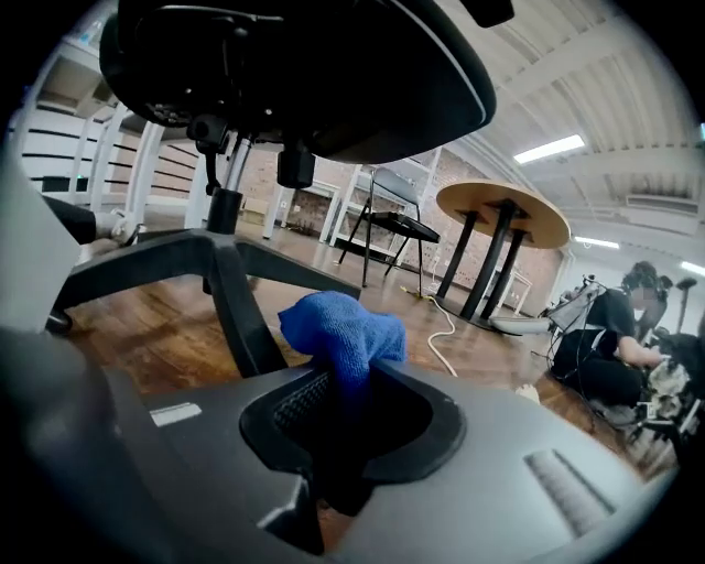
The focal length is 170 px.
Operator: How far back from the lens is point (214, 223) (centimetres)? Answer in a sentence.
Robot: The camera sees point (214, 223) at a depth of 21.2 centimetres.
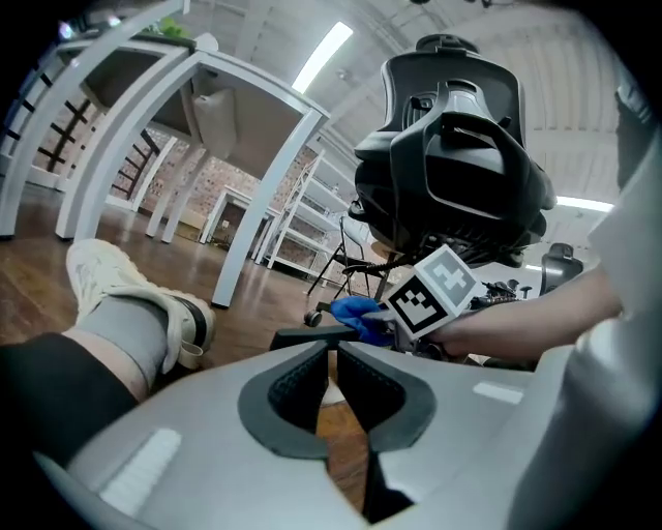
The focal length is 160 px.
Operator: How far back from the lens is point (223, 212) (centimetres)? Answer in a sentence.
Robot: The camera sees point (223, 212) at a depth of 206.9 centimetres.
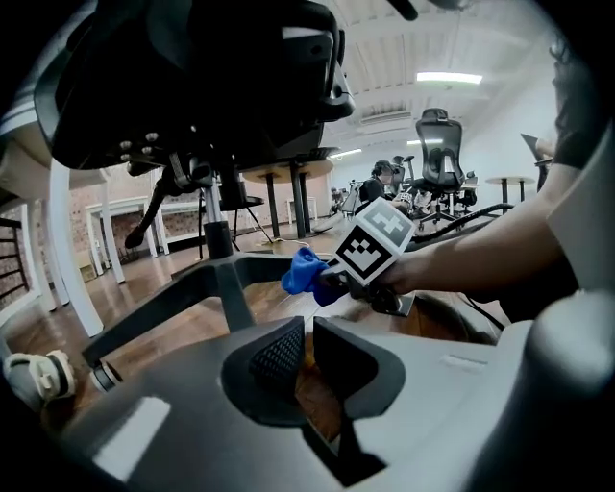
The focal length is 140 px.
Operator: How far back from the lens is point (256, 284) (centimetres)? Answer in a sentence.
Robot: The camera sees point (256, 284) at a depth of 50.9 centimetres.
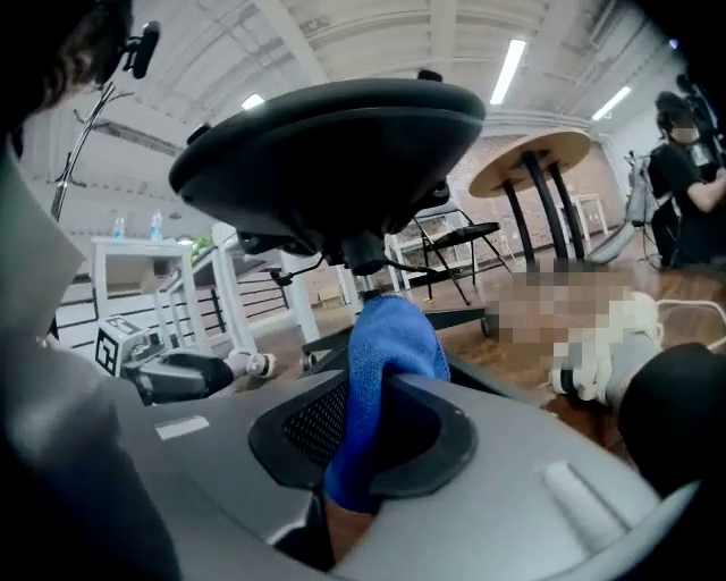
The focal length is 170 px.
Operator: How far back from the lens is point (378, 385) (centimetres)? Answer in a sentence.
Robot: The camera sees point (378, 385) at a depth of 9.1 centimetres.
